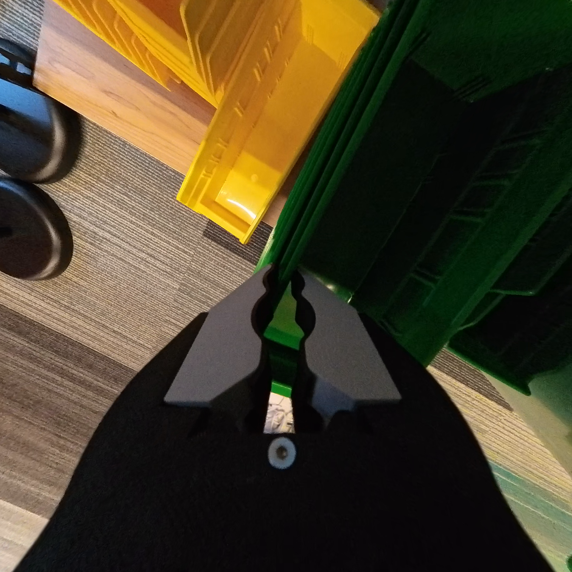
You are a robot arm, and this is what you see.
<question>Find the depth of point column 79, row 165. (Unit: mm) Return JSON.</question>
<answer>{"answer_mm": 529}</answer>
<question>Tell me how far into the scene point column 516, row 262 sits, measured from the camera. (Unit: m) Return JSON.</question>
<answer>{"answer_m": 0.217}</answer>
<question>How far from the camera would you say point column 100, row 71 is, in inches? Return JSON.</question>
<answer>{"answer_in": 15.2}</answer>
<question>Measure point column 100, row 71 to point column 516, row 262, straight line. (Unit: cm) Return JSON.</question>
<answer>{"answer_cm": 62.7}</answer>
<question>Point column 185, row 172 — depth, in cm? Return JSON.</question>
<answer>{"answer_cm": 42.8}</answer>
